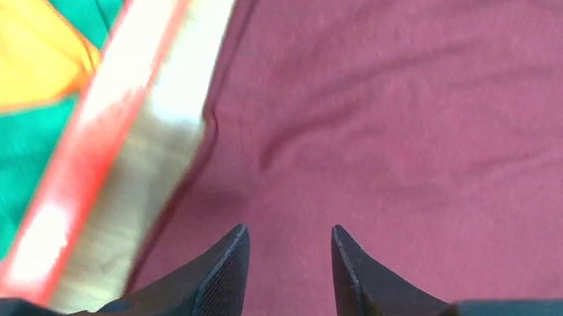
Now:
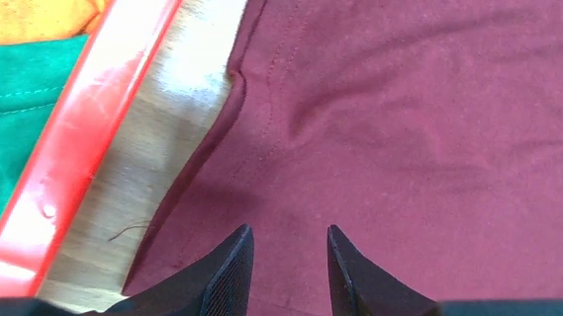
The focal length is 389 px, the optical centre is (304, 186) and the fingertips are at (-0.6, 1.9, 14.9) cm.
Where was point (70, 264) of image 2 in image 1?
[69, 292]
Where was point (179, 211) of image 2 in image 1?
[164, 240]
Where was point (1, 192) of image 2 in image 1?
[4, 233]
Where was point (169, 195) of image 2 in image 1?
[154, 226]
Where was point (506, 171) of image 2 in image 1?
[468, 187]
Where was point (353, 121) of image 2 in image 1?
[321, 151]
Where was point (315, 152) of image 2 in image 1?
[286, 181]
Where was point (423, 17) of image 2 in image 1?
[380, 54]
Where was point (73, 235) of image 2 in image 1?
[72, 267]
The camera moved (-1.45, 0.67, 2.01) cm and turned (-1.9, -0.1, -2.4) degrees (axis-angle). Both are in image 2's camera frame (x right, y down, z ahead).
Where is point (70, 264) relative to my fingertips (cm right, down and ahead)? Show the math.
Same point in image 1: (69, 292)
Lens distortion: small
With the camera's turn undone = (69, 292) rotated by (1.9, 0.1, 2.4) degrees = (68, 268)
Parallax in y = 268 - 264 = 4 px, too small to triangulate
Depth ≈ 16.5 cm
Right of the camera = (x - centre x) · depth / focal length = (70 - 304) · 16.5 / 389 = -9.9 cm
Down from the camera = (y - centre y) · depth / focal length = (264 - 186) · 16.5 / 389 = 3.3 cm
From the fingertips = (right, down, depth) - fingertips = (-9.9, 3.3, 16.5) - (-0.6, 1.9, 14.9) = (-9.3, 1.4, 1.6) cm
Between the fingers? no
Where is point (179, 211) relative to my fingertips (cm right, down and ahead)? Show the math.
Same point in image 1: (164, 240)
Lens distortion: small
With the camera's turn undone = (164, 240) rotated by (1.9, 0.1, 2.4) degrees = (163, 221)
Parallax in x = 163 - 179 = -16 px
Pixels from centre = 163 - 304 = -141 px
Depth = (focal length · move right - pixels from centre · move ahead) / parallax = (389 · (-1.45) - (-141) · 2.01) / (-16) = (-564.05 - (-283.41)) / (-16) = -280.64 / (-16) = 17.5 cm
Right of the camera = (x - centre x) · depth / focal length = (179 - 304) · 17.5 / 389 = -5.6 cm
Down from the camera = (y - centre y) · depth / focal length = (211 - 186) · 17.5 / 389 = 1.1 cm
From the fingertips = (right, down, depth) - fingertips = (-5.6, 1.1, 17.5) - (-0.6, 1.9, 14.9) = (-5.0, -0.8, 2.6) cm
Between the fingers? no
